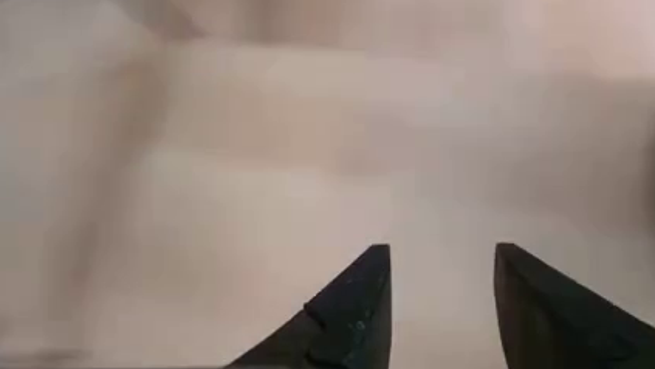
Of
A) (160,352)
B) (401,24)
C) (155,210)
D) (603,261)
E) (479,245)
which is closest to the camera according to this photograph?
(603,261)

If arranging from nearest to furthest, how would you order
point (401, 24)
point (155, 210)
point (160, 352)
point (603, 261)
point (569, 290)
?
point (569, 290), point (603, 261), point (160, 352), point (155, 210), point (401, 24)

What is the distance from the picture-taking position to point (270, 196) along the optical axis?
10.97 inches

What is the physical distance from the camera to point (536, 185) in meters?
0.223

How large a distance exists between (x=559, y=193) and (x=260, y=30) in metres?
0.249

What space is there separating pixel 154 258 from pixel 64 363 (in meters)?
0.125

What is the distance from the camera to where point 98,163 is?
401 mm

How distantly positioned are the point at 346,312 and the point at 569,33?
0.274 m

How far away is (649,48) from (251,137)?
9.13 inches

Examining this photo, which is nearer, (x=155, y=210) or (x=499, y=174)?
(x=499, y=174)

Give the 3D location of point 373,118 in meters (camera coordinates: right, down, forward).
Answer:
(0.025, -0.035, 0.267)

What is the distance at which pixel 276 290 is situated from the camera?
0.860 feet

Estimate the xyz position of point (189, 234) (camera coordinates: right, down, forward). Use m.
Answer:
(-0.075, 0.028, 0.293)

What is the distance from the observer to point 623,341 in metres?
0.060

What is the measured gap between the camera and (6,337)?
15.18 inches

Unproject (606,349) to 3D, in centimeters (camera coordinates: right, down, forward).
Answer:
(3.5, 2.1, 5.8)

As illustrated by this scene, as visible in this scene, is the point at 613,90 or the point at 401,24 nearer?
the point at 613,90

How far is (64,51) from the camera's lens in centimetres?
45.3

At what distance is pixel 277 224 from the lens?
0.272 meters

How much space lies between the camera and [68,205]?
1.312 feet

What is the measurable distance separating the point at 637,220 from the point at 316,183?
6.14 inches

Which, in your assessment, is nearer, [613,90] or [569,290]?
[569,290]
